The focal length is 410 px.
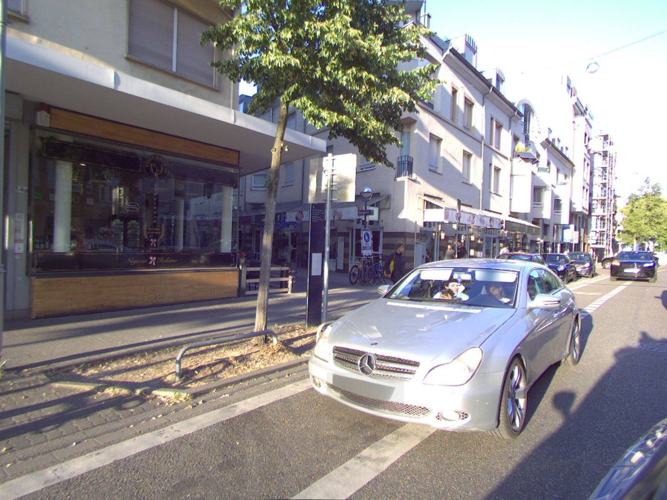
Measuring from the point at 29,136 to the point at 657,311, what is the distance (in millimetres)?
14024

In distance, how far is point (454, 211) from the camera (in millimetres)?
18012

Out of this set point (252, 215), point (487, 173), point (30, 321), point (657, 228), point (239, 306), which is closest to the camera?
point (30, 321)

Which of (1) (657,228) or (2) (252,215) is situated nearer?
(2) (252,215)

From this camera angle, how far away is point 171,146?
891 cm

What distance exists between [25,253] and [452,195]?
17987mm

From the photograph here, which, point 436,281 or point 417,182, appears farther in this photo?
point 417,182

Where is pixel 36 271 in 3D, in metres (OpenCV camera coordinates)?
(-5.16, 0.35, 6.87)

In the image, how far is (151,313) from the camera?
25.8ft

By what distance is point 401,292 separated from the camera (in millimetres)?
5293

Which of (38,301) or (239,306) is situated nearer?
(38,301)

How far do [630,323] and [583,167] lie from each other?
4428 cm

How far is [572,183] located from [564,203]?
6.32m

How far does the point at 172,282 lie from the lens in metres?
8.97

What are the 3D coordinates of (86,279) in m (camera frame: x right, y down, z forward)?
(-4.66, 0.53, 7.53)

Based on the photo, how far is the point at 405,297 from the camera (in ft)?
15.6

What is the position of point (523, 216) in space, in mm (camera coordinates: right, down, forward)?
(13778, -2384, 31103)

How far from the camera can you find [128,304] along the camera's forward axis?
8189 millimetres

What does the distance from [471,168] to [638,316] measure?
14.7 metres

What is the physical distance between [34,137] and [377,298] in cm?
641

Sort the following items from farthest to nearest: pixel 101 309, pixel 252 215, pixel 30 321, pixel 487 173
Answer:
pixel 252 215 > pixel 487 173 > pixel 101 309 > pixel 30 321

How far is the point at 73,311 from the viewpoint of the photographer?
7.34 m

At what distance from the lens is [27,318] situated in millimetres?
6859
